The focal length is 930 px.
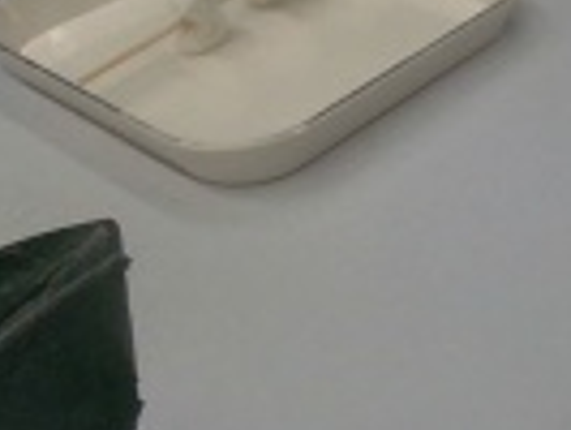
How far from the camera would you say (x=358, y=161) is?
0.928ft

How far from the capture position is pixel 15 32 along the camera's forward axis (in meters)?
0.353

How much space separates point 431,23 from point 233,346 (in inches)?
6.29

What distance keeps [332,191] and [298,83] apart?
0.194ft

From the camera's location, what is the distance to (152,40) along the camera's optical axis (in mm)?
354

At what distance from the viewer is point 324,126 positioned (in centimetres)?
27.4

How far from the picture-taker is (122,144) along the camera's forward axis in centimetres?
30.7

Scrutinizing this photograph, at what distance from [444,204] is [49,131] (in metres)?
0.133

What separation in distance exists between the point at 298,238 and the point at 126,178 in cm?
6.2

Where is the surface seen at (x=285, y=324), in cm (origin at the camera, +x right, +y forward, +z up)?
(0.1, 23.6, -2.7)

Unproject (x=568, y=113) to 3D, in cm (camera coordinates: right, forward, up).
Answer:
(9.0, 28.6, 3.2)

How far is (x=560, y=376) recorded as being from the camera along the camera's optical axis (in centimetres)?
20.9

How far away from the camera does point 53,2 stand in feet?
1.200

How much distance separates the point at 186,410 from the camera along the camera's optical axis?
0.220 m

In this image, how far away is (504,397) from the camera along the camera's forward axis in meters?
0.207

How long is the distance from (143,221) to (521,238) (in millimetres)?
106

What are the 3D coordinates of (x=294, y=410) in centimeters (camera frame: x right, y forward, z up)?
(0.3, 21.5, -4.4)
